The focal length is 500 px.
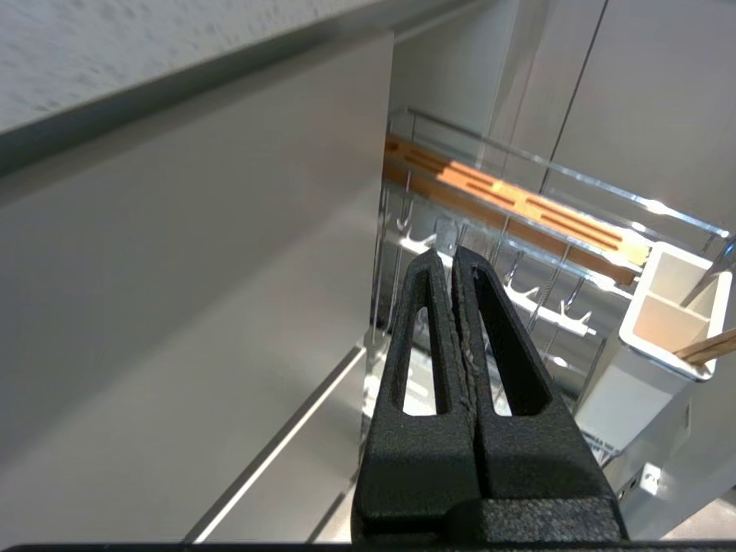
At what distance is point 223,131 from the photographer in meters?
0.24

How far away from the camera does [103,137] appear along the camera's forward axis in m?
0.20

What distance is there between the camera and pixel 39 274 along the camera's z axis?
201 millimetres

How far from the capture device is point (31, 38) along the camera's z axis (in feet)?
0.45

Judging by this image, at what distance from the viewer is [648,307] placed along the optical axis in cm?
44.3

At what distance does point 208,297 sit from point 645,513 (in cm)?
53.3

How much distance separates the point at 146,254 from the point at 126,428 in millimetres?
112

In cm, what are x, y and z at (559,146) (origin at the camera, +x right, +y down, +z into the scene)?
(26.9, -18.3, 67.8)

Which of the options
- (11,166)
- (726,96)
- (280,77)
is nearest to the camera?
(11,166)

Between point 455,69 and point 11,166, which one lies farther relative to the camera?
point 455,69

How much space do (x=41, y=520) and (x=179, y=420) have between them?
8.6cm

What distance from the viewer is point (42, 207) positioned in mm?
189

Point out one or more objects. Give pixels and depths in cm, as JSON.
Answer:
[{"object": "caddy", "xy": [669, 313], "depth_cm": 44.2}, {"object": "rack", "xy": [566, 179], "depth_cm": 69.6}]

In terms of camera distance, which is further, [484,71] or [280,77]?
[484,71]

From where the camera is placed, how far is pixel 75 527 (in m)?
0.29

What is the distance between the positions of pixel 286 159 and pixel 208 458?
0.779 feet

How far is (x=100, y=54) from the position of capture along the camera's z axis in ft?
0.50

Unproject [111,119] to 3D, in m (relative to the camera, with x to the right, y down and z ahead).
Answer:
(-0.102, -0.063, 0.205)
